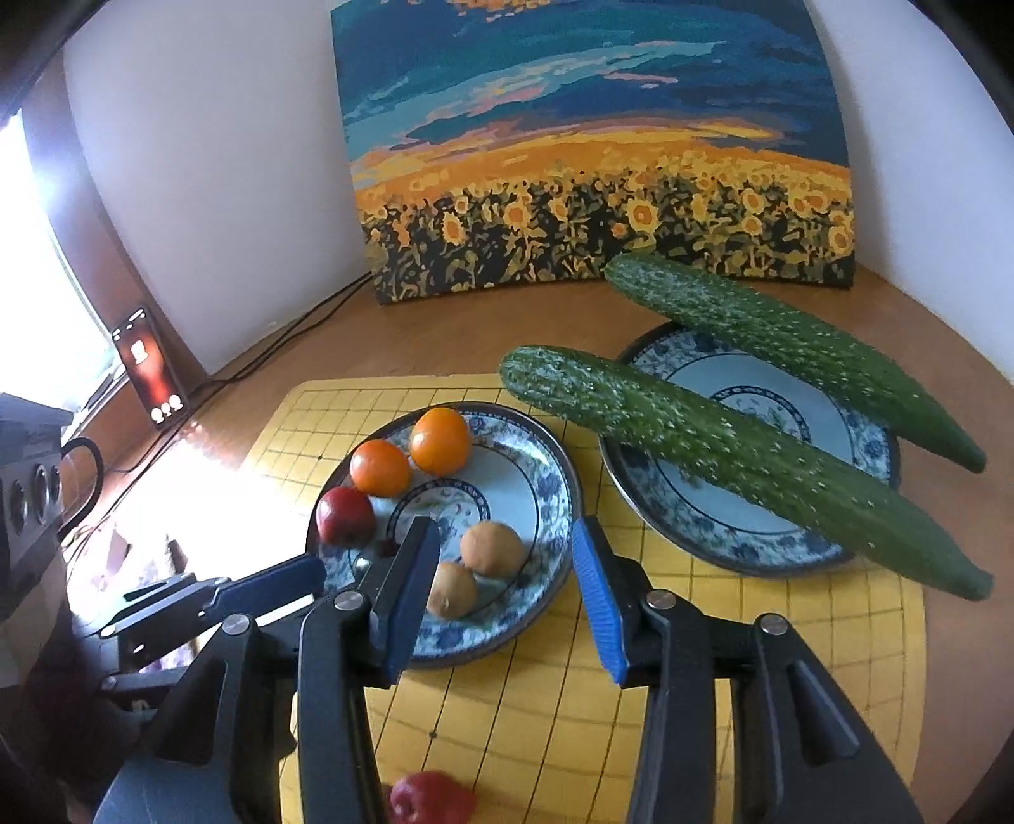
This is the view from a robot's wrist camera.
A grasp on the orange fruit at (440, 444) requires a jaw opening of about 3.1cm.
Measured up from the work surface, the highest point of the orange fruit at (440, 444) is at 4.1cm.
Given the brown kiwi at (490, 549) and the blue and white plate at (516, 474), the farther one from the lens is the blue and white plate.
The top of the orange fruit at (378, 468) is 3.6cm above the work surface.
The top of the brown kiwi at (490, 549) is 2.8cm above the work surface.
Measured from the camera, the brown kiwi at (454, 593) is 14.6cm away.
